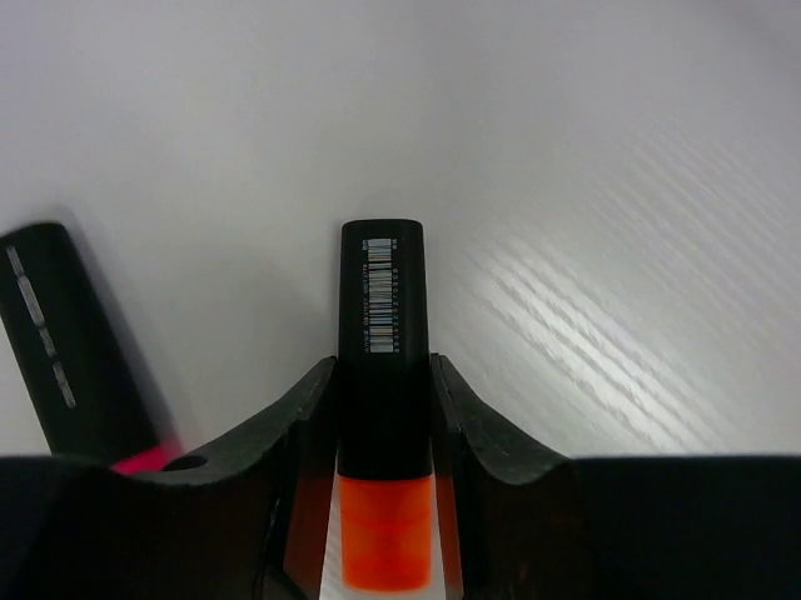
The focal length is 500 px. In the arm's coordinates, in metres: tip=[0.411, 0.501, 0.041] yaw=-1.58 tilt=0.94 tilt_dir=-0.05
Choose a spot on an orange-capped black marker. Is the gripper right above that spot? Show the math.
Orange-capped black marker: at (382, 294)
Where the gripper would land: (385, 367)
Offset right in the image ≈ -0.001 m
Offset up in the image ≈ 0.021 m
Image right, in the arm's axes = (cos(yaw), sin(yaw)) = (cos(-1.58), sin(-1.58)) = (-0.009, -1.000)
Image up, in the arm's axes = (-sin(yaw), cos(yaw)) = (1.000, -0.009)
Move = offset right × image right + offset up × image up = -0.001 × (-0.009, -1.000) + 0.021 × (1.000, -0.009) = (0.021, 0.001) m
New position = tip + move = (0.411, 0.501) + (0.021, 0.001) = (0.432, 0.502) m
Length of the move = √(0.021² + 0.001²) = 0.021 m
Lined up (within 0.02 m)? 0.021 ≥ 0.02, so no
